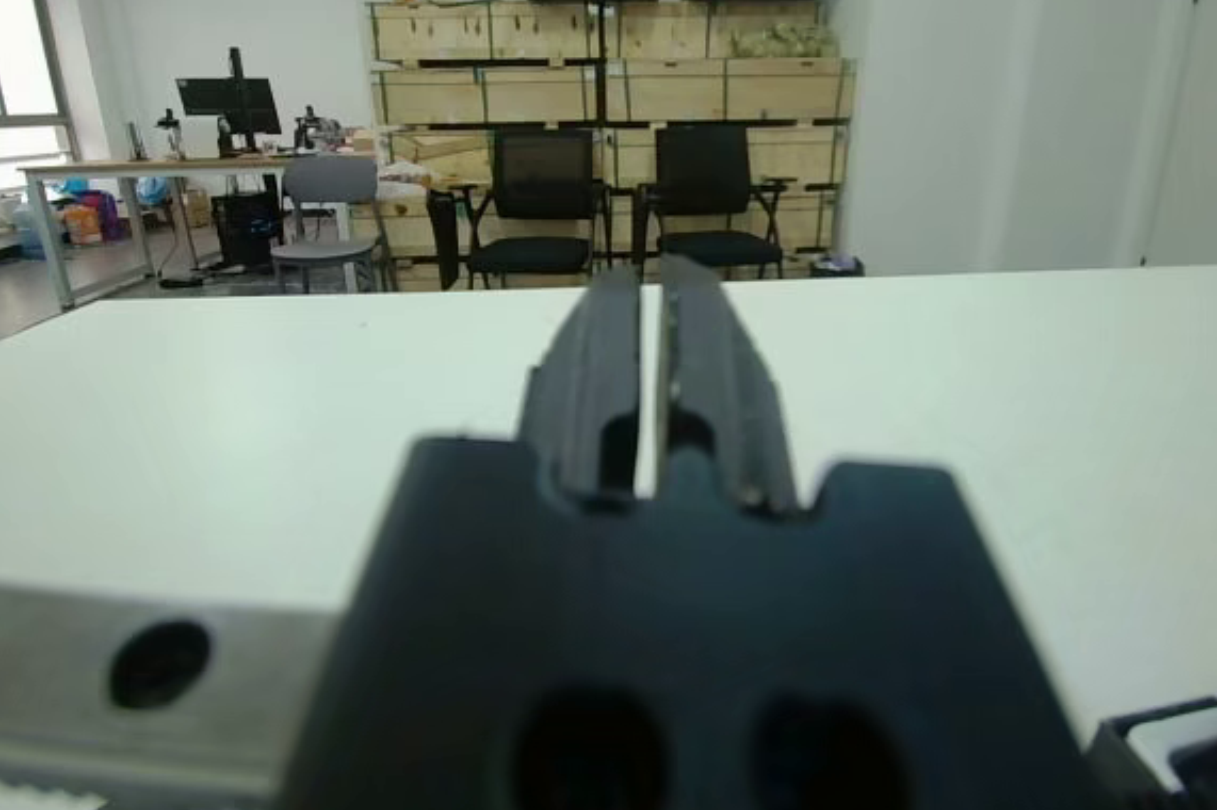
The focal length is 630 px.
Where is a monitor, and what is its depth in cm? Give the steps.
Location: (226, 96)
Endpoints: (184, 106), (273, 106)
Apparent size = 273 - 184 = 89 px
True size ≈ 43.1 cm
Distance = focal length · true size / apparent size = 630 · 43.1 / 89 = 305.1 cm
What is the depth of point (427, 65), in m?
3.08
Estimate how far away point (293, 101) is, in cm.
398.2
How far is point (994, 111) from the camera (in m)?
2.54
